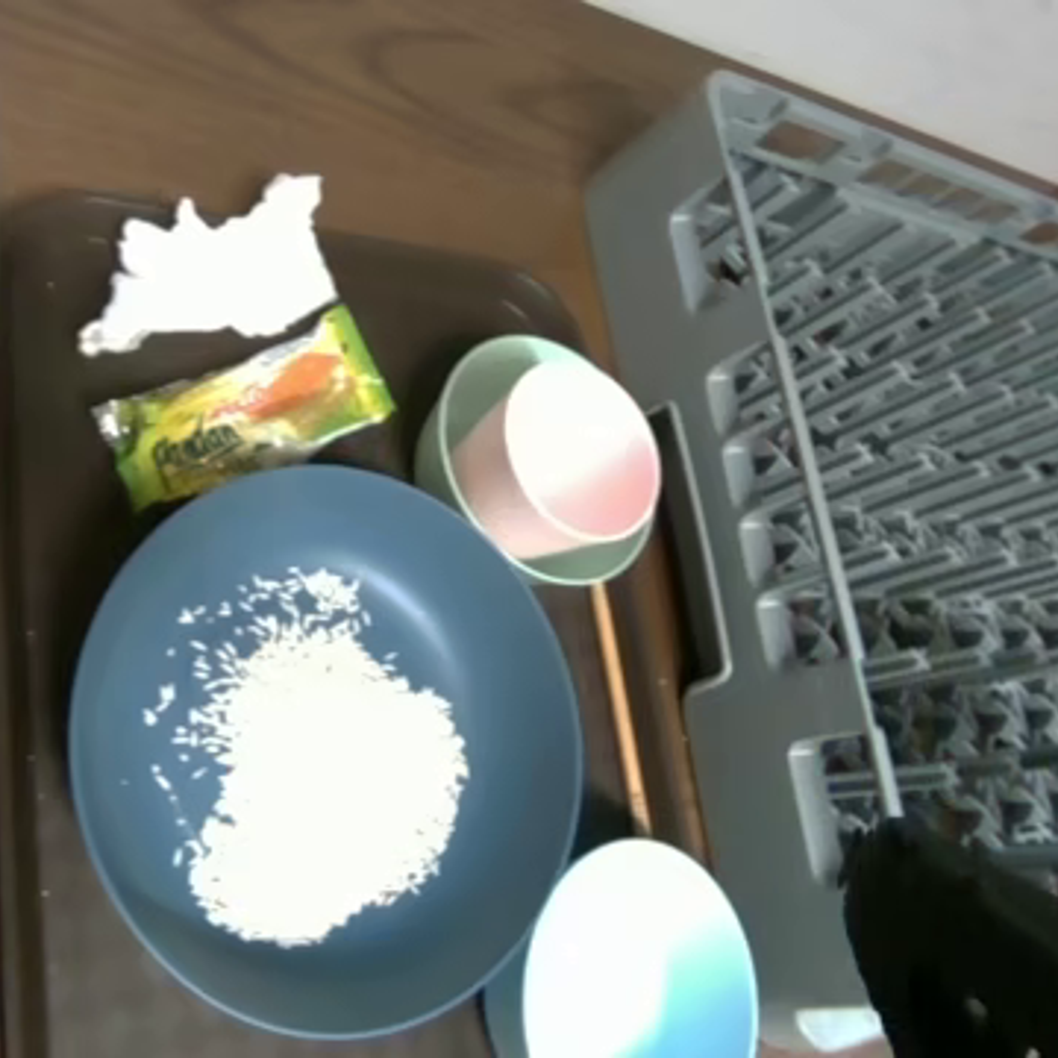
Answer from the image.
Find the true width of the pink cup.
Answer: It measures about 8.4 centimeters.
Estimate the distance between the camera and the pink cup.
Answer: The camera is 38.8 centimeters from the pink cup.
